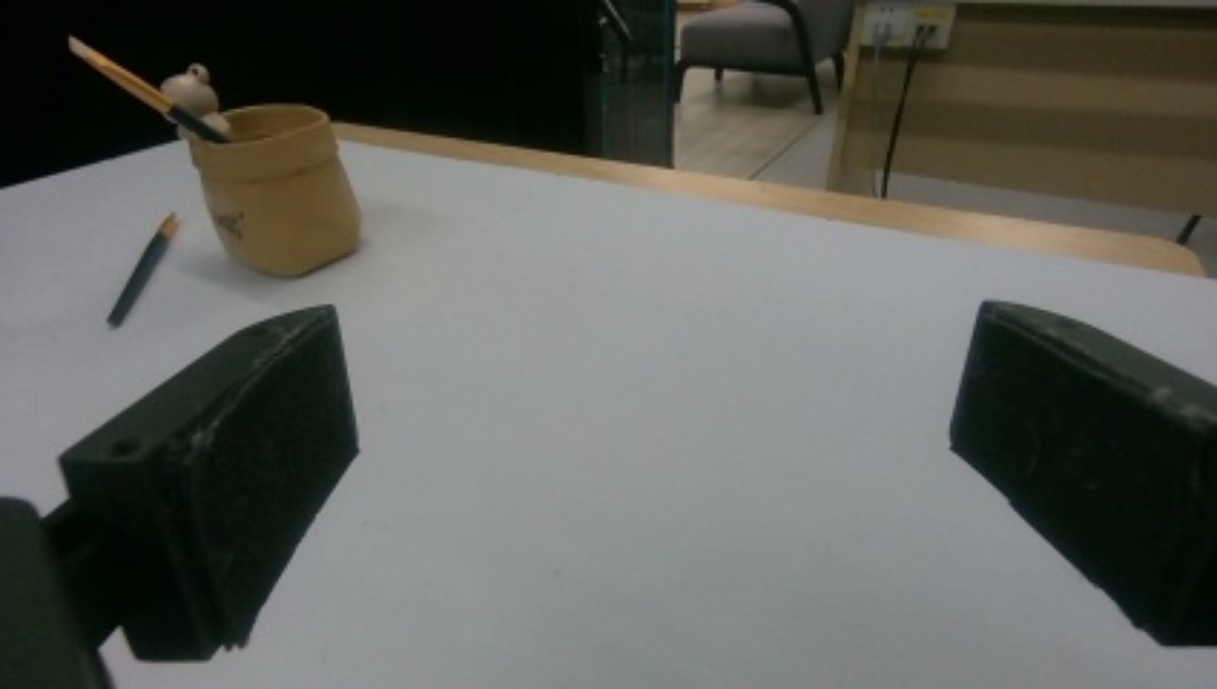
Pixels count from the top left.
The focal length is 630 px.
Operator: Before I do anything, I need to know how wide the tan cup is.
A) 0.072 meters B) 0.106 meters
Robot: A
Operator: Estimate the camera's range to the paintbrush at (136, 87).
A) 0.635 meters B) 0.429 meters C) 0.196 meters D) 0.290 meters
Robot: D
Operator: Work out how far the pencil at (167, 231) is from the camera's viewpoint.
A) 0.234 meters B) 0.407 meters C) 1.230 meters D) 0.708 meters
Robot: B
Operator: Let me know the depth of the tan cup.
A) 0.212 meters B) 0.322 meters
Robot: B
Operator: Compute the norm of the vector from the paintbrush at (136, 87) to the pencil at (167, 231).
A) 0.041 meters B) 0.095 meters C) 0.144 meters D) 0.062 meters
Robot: C
